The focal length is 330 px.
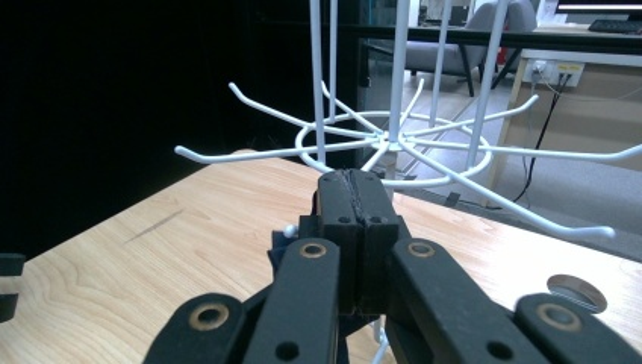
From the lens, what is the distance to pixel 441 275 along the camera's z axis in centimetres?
6.3

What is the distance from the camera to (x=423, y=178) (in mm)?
1793

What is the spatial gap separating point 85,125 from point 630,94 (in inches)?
67.13

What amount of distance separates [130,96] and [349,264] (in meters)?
1.145

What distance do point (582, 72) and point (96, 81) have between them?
1.540m

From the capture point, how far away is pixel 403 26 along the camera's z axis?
0.488ft

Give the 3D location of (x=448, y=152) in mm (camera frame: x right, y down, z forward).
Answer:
(801, -181, 2045)

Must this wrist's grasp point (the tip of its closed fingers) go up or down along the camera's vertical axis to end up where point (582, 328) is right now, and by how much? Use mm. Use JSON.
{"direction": "down", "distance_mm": 17}

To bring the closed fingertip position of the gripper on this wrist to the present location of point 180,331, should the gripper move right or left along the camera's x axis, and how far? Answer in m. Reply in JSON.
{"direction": "left", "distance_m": 0.031}

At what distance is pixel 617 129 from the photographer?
114.7 centimetres

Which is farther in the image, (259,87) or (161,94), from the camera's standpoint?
(259,87)

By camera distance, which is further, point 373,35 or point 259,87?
point 259,87

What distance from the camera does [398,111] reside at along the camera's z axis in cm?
16.8

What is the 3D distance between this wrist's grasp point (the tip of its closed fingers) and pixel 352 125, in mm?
1457

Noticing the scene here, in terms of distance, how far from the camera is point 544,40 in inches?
33.09

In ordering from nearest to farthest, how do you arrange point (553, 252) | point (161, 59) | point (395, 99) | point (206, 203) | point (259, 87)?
point (395, 99) → point (553, 252) → point (206, 203) → point (161, 59) → point (259, 87)

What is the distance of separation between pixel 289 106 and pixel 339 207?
1.400 m

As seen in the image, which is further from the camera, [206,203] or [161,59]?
[161,59]

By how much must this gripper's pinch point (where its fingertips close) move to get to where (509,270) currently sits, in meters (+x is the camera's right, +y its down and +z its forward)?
(0.200, 0.092, 0.249)

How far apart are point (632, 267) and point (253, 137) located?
1353 millimetres

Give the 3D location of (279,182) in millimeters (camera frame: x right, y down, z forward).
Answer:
(-66, 2, 534)

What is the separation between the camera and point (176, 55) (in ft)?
3.650

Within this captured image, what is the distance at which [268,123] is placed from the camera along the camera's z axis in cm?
146.0

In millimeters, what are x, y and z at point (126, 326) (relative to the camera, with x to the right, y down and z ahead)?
(-186, 139, 314)

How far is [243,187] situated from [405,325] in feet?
1.554

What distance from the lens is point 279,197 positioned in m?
0.494

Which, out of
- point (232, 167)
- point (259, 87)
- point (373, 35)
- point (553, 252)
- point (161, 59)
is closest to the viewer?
point (553, 252)
